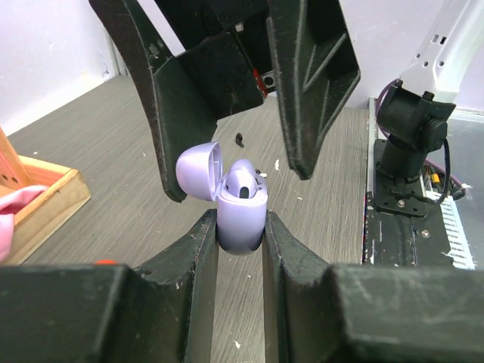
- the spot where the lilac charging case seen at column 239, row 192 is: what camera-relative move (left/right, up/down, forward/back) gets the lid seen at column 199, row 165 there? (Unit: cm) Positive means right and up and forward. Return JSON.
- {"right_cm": 1.6, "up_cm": -1.0, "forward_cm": 0.0}
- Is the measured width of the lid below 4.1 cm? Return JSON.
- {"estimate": true}
